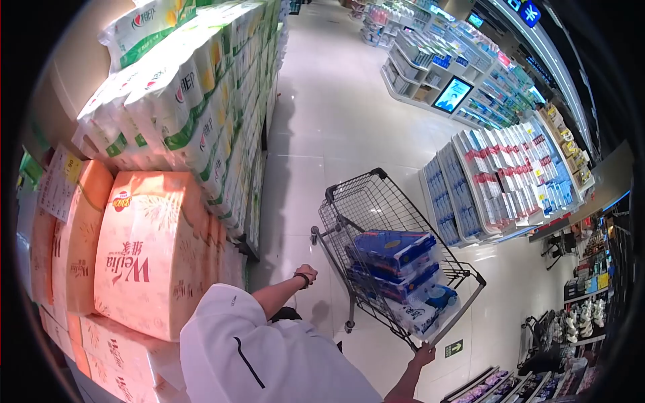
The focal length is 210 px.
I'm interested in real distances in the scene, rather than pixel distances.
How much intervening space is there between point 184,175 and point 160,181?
61 mm

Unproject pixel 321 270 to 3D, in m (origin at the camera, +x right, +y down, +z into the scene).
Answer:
(-0.065, 0.468, 1.576)

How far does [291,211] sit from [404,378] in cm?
145.3

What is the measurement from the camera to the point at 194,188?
378 millimetres

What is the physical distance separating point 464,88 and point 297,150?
284.1cm

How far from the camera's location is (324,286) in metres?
1.539

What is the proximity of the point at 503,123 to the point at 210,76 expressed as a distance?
4591 millimetres

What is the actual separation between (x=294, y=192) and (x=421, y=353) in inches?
59.76

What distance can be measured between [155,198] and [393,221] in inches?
44.52

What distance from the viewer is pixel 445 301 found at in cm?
59.4

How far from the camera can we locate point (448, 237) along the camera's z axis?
1.706 metres

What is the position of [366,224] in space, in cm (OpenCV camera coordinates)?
(23.7, 8.7, 132.3)

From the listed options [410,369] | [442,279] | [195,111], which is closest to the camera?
[195,111]

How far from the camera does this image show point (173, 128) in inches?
10.08

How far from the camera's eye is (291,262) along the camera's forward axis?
1.544 metres

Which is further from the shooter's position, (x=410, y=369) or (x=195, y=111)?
(x=410, y=369)

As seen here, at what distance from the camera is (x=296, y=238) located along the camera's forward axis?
1623 millimetres

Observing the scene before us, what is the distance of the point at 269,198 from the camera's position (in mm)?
1684

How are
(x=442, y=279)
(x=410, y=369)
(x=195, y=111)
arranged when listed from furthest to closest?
(x=442, y=279), (x=410, y=369), (x=195, y=111)

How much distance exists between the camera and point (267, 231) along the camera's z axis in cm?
157.9

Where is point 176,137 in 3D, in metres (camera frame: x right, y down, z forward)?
(-0.273, -0.130, 0.275)

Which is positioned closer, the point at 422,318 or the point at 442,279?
the point at 422,318
